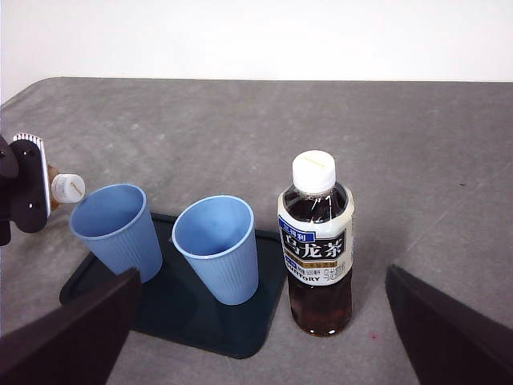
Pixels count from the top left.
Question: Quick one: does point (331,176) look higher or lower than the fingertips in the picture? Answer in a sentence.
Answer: Point (331,176) is higher in the picture.

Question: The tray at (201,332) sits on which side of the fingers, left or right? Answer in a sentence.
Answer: Relative to the end effector, the tray at (201,332) falls on the left.

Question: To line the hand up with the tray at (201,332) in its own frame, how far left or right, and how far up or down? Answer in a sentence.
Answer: To line the gripper up with the tray at (201,332) in its own frame, it should move 2.6 inches to the left and 8.4 inches down.

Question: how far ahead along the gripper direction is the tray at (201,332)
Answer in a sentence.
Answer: The tray at (201,332) lies ahead of the gripper tips, along the gripper axis, by 8.1 inches.

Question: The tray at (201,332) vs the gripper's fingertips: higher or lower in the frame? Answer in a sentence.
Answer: The tray at (201,332) is lower in the frame.

